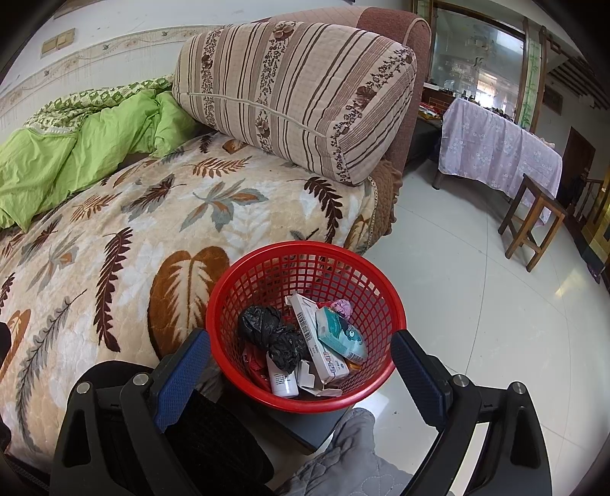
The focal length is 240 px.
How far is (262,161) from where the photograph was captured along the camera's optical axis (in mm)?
536

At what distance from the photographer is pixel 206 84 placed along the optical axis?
1.642 ft

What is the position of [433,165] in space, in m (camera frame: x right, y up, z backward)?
(1.320, 0.972, -1.910)

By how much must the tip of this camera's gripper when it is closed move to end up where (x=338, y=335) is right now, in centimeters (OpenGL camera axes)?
(4.2, -4.6, -12.9)

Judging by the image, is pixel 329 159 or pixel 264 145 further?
pixel 264 145

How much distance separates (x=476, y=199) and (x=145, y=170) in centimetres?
216.9

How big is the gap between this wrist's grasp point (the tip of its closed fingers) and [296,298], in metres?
0.157

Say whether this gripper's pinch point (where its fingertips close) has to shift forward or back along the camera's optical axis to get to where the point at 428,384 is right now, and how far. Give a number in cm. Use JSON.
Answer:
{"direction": "back", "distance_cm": 6.3}

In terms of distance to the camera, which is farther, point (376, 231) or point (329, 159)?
point (376, 231)

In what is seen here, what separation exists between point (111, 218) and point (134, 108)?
1.602 ft

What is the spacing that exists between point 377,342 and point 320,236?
197 mm

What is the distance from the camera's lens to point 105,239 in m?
0.307

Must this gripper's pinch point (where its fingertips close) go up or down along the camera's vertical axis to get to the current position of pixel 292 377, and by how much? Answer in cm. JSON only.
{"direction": "down", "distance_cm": 9.3}

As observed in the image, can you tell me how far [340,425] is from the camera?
28.6 centimetres

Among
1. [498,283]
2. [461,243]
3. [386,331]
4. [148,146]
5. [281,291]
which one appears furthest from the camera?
[461,243]

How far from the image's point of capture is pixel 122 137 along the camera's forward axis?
50.1 cm

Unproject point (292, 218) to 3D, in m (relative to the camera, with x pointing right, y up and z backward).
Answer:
(-0.014, 0.073, -0.369)

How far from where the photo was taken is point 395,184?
565 mm

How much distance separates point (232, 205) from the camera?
373mm

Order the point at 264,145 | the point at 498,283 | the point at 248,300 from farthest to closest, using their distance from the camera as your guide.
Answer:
1. the point at 498,283
2. the point at 264,145
3. the point at 248,300

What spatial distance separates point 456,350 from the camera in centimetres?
63.8

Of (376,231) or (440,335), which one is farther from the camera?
(440,335)

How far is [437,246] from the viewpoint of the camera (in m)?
1.024

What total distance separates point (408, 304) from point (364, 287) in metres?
0.594

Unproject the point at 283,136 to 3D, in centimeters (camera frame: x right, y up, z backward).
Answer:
(-3.7, 27.9, -46.1)

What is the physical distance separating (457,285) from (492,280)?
0.906 ft

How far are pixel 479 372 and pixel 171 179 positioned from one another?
42.53 inches
